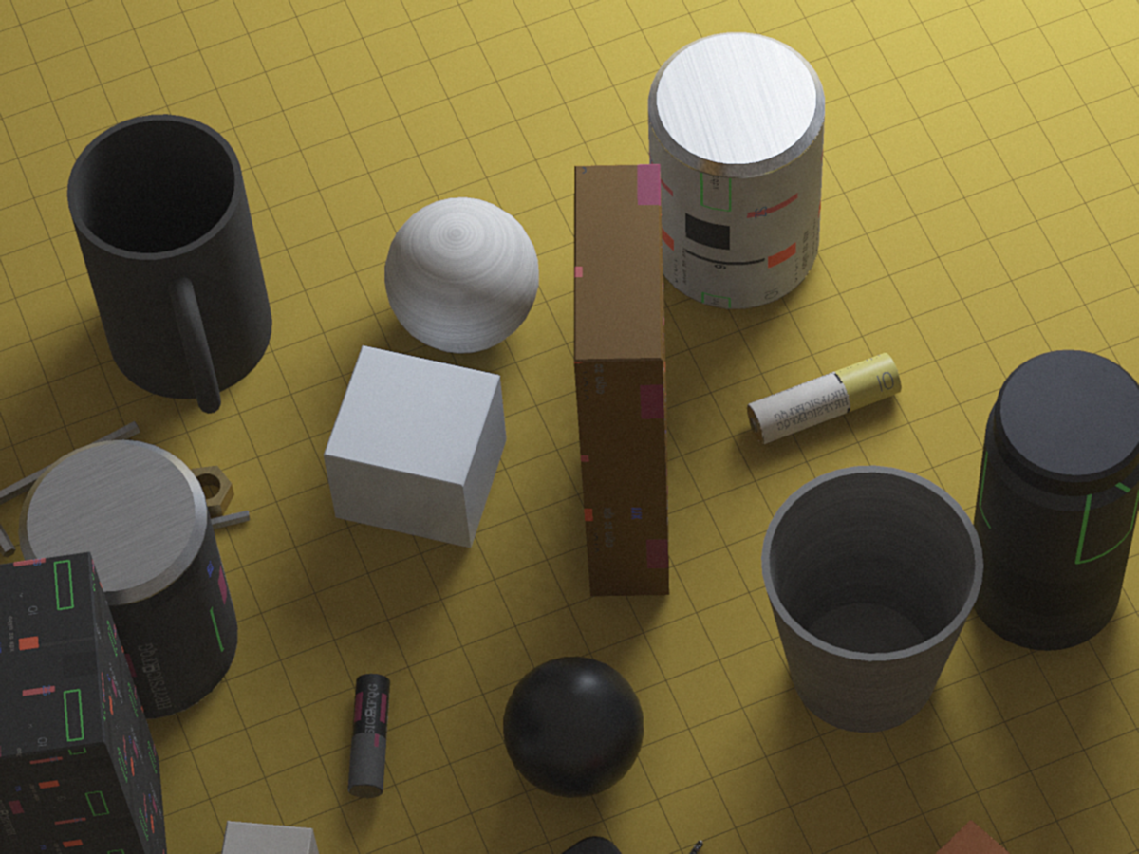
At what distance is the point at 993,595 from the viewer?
1.408 meters

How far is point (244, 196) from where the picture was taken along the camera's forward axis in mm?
1439

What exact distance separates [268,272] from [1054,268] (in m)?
0.347

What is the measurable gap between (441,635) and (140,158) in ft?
0.784

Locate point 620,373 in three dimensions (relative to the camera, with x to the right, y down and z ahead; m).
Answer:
(0.019, -0.020, 1.298)

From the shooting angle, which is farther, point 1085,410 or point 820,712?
point 820,712

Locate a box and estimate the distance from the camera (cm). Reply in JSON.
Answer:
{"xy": [622, 377], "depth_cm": 130.1}

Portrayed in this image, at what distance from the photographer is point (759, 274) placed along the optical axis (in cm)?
149.7

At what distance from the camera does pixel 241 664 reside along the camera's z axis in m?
1.445

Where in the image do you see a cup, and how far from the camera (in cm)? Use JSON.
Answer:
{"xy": [869, 591], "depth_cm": 143.7}

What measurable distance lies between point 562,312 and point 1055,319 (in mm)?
216

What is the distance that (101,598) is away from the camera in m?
1.284

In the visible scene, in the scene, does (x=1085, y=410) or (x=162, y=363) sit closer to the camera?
(x=1085, y=410)

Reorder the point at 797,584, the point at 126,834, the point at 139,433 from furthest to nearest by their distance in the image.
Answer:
1. the point at 139,433
2. the point at 797,584
3. the point at 126,834

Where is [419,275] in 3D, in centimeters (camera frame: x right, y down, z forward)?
(-6.4, -6.4, 146.9)

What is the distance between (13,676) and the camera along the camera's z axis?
124.4 centimetres

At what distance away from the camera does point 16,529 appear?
4.860 ft

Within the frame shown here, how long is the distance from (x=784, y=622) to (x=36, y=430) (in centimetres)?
36.1

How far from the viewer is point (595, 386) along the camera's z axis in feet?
4.286
